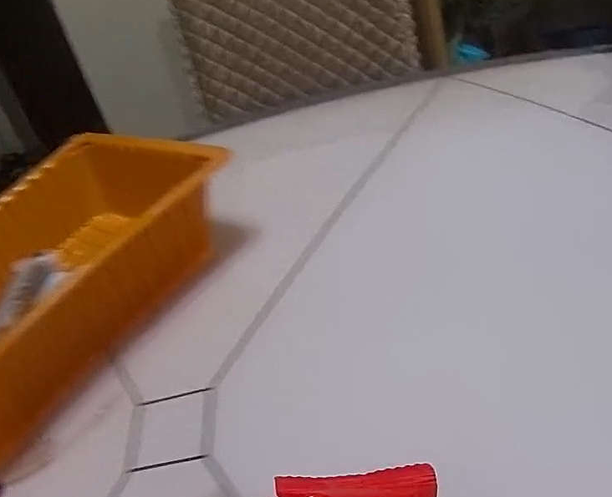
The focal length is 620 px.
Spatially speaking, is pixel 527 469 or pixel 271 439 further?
pixel 271 439

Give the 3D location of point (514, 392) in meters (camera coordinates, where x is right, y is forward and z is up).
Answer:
(0.096, 0.271, -0.064)

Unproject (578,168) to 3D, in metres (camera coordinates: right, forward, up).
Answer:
(0.183, 0.402, 0.062)

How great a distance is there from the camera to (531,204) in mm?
381

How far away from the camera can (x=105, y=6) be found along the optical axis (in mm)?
1300

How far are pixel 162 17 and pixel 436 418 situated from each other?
1.277 meters

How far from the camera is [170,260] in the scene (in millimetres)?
405

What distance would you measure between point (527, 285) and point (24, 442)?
0.308 m

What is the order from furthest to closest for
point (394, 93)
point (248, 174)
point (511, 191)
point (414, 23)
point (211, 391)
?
point (414, 23) > point (394, 93) > point (248, 174) > point (511, 191) > point (211, 391)

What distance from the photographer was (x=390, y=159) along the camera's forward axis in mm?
471

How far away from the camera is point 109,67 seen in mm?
1398

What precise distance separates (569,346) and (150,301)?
0.262 meters

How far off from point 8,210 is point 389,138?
316mm

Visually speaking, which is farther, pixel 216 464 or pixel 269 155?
pixel 269 155

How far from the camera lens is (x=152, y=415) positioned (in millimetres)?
328

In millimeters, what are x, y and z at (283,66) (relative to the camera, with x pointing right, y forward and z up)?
(-48, 1145, 344)

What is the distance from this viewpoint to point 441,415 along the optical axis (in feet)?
0.894

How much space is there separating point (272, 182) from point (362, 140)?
8.2 centimetres

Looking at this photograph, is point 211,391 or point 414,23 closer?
point 211,391

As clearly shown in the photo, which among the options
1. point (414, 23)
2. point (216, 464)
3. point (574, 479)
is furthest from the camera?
point (414, 23)

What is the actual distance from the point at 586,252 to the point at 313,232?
0.577 ft

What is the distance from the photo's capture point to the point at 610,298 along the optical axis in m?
0.299

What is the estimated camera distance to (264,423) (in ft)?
0.983
